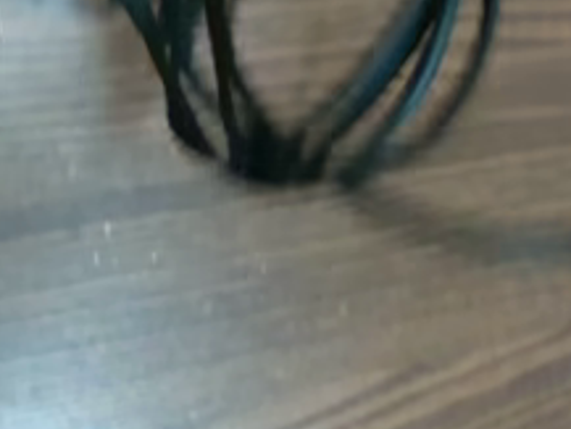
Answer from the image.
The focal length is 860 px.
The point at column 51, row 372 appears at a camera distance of 284 mm.
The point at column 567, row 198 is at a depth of 357 mm.
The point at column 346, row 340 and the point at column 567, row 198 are 106 mm apart.
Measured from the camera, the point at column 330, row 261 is 319 mm away.
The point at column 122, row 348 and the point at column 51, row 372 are 26 mm apart.
